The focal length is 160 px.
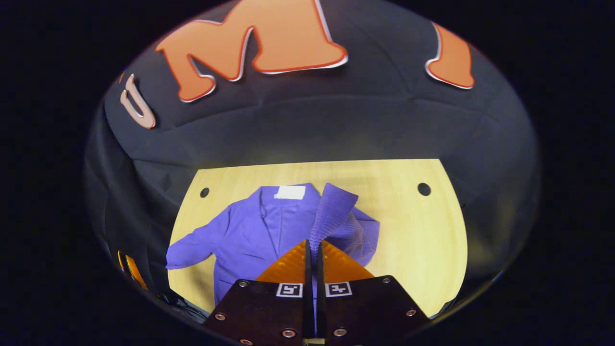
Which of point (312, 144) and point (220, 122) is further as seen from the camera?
point (312, 144)

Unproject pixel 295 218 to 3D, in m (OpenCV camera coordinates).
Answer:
(-0.040, 0.134, 0.434)

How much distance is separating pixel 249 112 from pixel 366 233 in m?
0.438

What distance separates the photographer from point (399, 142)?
0.389 metres

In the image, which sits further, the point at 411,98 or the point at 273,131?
the point at 273,131

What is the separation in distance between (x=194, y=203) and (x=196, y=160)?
8.26 inches

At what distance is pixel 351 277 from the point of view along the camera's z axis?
76mm

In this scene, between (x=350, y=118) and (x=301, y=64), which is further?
(x=350, y=118)

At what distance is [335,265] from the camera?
93 mm

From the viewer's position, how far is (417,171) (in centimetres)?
47.7

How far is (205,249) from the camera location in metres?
0.381

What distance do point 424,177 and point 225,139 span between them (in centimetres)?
69.1

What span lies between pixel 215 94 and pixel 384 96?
340mm

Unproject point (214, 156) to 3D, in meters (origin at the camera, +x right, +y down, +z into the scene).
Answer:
(-0.364, -0.089, 0.507)

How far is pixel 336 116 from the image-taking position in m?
0.314

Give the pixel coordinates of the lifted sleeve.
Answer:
(332, 211)

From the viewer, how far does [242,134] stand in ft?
1.266

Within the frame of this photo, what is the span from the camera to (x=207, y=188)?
56.6 centimetres
